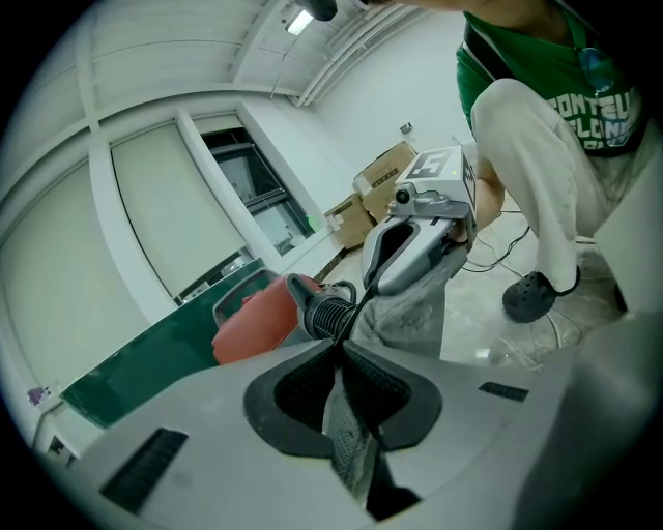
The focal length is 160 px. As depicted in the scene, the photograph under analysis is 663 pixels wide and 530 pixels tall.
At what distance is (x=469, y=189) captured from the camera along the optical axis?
0.128 metres

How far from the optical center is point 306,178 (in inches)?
69.15

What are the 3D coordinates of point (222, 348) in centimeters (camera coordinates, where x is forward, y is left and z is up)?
(17.2, 15.2, -11.4)

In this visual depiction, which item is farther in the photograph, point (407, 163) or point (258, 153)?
point (258, 153)

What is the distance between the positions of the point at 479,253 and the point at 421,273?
75.2 cm

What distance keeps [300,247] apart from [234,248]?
0.636m

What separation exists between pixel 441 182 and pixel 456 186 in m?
0.016

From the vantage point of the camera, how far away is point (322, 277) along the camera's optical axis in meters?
1.635

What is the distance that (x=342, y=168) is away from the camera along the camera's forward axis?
2258mm

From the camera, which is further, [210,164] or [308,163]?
[308,163]

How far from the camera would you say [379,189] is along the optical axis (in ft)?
4.008

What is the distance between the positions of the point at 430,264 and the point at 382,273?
48 mm

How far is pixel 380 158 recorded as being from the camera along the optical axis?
1.096 meters

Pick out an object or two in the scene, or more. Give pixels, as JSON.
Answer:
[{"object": "green shirt", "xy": [587, 105]}]

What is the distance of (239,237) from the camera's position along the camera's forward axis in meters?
1.341

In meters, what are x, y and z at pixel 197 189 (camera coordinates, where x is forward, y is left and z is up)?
(1.123, 1.294, 0.714)

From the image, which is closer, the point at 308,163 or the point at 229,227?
the point at 229,227

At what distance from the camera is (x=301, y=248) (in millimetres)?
1568
